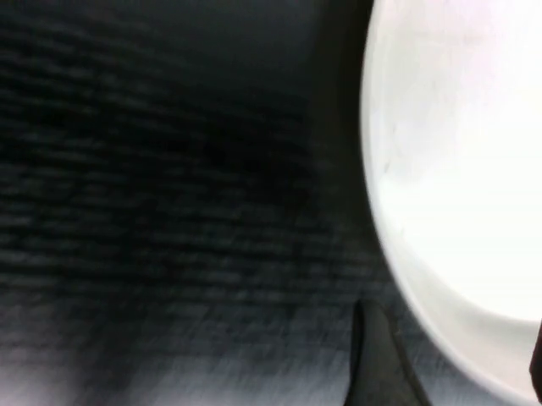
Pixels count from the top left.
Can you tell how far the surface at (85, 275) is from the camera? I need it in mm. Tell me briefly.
139 mm from the camera.
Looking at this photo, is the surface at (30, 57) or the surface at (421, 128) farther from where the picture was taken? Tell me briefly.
My answer is the surface at (421, 128).
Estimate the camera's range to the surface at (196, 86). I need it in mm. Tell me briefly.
The surface at (196, 86) sits about 138 mm away.
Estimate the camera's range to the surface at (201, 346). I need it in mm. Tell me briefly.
I'd say 155 mm.
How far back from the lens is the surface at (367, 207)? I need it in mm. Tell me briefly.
Around 159 mm.
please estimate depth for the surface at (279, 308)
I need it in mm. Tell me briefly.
That's 156 mm.
